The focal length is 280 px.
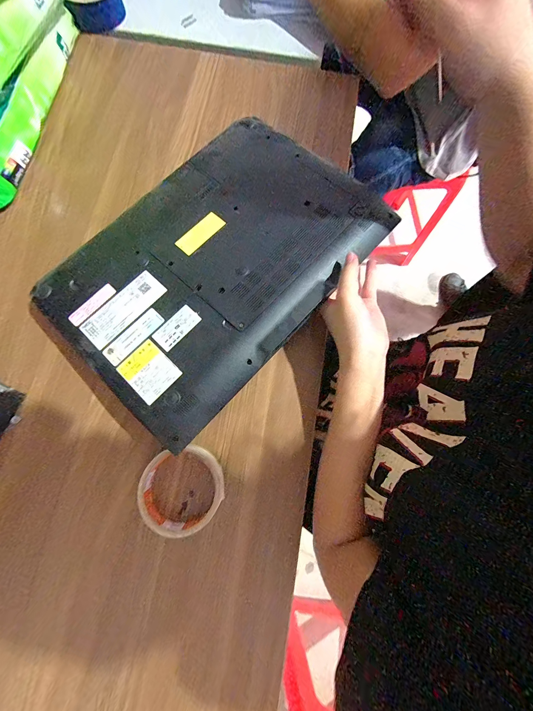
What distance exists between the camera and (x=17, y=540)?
306 millimetres

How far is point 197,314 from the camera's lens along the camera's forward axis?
30.3 centimetres

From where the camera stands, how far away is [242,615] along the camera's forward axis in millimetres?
297

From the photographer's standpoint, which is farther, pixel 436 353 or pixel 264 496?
pixel 264 496

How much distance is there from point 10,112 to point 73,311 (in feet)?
0.987

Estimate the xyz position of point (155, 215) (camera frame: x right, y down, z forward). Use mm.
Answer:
(-139, -175, 348)

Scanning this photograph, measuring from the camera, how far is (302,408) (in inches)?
13.20

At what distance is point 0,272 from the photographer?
0.365m

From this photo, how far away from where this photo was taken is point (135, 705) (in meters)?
0.275

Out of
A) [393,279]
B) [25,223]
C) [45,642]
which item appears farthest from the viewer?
[393,279]

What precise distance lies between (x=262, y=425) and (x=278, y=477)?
62mm

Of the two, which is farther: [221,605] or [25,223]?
[25,223]

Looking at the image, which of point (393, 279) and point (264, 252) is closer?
point (264, 252)

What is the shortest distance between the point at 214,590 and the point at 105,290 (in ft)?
1.166

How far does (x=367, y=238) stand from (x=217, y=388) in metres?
0.244

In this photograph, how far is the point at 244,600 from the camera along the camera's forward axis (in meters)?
0.302

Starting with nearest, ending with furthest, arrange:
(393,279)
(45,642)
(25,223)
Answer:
(45,642) < (25,223) < (393,279)

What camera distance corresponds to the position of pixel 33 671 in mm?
273

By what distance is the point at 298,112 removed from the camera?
42.9 cm

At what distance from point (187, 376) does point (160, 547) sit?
0.197 m

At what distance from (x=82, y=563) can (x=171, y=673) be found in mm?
143

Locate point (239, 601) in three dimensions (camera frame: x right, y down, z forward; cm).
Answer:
(-3.0, 26.7, 30.2)

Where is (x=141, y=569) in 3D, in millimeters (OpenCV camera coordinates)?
(-135, 232, 301)
